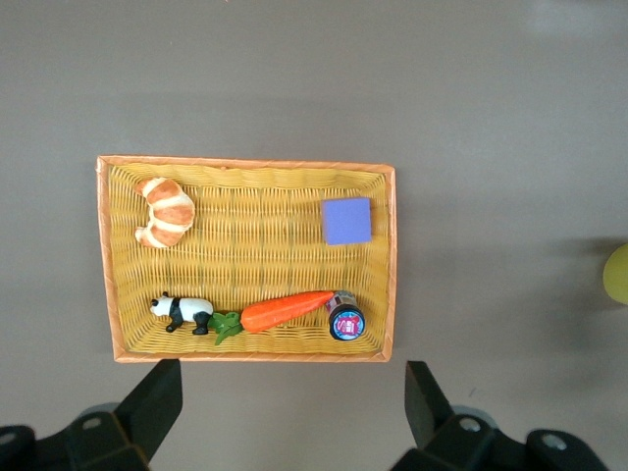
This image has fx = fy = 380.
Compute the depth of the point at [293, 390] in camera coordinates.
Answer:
62 cm
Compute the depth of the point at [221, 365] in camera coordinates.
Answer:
60 cm
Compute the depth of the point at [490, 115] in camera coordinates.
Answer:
58 cm
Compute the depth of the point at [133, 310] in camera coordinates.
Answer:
55 cm
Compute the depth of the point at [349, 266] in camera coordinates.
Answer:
59 cm
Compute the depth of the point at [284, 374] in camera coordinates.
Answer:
61 cm
